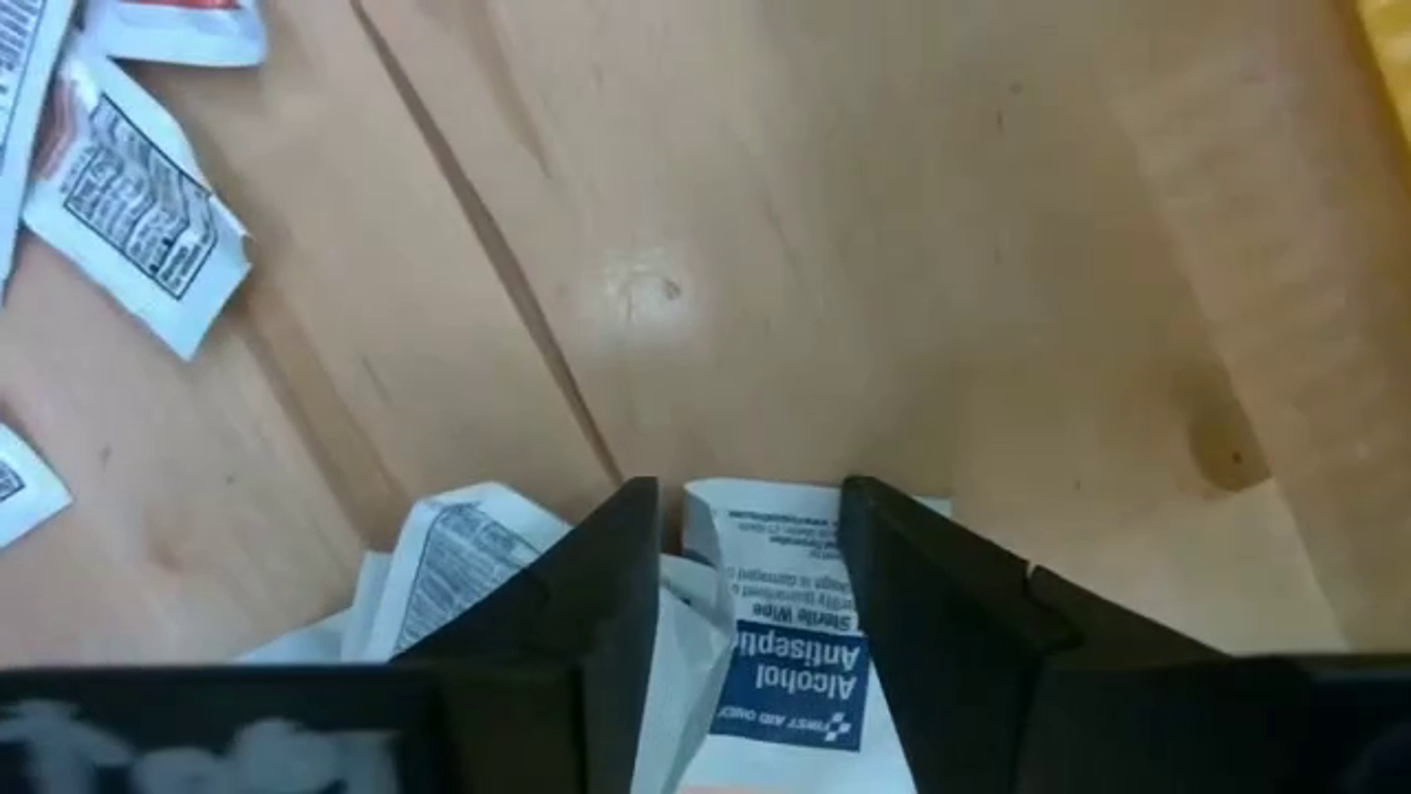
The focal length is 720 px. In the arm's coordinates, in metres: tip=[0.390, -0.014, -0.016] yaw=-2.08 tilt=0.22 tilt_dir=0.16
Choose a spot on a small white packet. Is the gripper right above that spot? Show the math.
Small white packet: pixel (124, 208)
Going straight down, the gripper lands at: (773, 514)
Gap right in the picture ≈ -0.101 m
Gap up in the picture ≈ 0.047 m
Picture right, in the arm's axes = (cos(yaw), sin(yaw)) = (cos(-2.08), sin(-2.08)) = (-0.487, -0.873)
Picture up, in the arm's axes = (-sin(yaw), cos(yaw)) = (0.873, -0.487)
Move = gap right × picture right + gap up × picture up = -0.101 × (-0.487, -0.873) + 0.047 × (0.873, -0.487) = (0.090, 0.065) m
Target = tip + move = (0.390, -0.014) + (0.090, 0.065) = (0.480, 0.051) m
Length of the move = √(0.090² + 0.065²) = 0.111 m
Lined up (within 0.02 m)? 0.111 ≥ 0.02, so no
